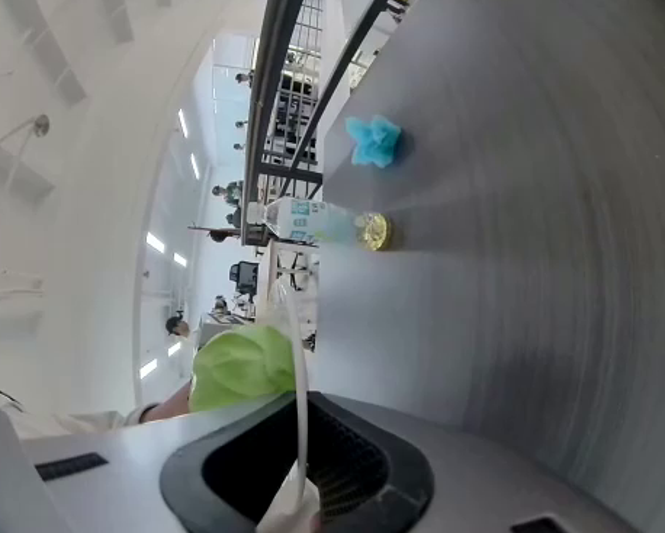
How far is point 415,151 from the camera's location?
30.3 cm

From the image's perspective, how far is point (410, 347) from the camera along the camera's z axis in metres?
0.274

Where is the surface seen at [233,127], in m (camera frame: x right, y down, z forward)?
(-1.855, -2.790, 3.723)

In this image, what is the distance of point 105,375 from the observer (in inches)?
57.43

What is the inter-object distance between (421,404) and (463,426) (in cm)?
6.3

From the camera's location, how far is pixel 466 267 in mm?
218

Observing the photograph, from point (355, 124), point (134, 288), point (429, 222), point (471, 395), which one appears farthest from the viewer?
point (134, 288)

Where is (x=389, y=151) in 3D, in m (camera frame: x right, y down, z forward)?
(0.095, -0.187, 0.343)

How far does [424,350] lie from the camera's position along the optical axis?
0.826 feet

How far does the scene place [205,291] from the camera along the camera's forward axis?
3.561 m

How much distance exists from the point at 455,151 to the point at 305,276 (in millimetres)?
3013

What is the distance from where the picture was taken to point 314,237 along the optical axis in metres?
0.311

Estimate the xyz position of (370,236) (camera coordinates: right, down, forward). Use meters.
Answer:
(0.060, -0.048, 0.348)

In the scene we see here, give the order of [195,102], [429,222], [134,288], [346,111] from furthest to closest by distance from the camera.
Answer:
[195,102]
[134,288]
[346,111]
[429,222]

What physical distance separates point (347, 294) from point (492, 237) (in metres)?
0.303

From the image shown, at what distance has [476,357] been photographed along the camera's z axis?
18.8 centimetres

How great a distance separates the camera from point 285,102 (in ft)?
11.162

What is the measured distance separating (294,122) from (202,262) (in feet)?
9.653

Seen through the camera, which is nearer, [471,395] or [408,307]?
[471,395]

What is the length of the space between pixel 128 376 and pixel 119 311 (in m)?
0.784

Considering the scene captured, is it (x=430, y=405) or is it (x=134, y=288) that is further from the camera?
(x=134, y=288)

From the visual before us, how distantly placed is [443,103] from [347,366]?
18.26 inches

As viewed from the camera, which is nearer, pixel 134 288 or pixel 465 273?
pixel 465 273
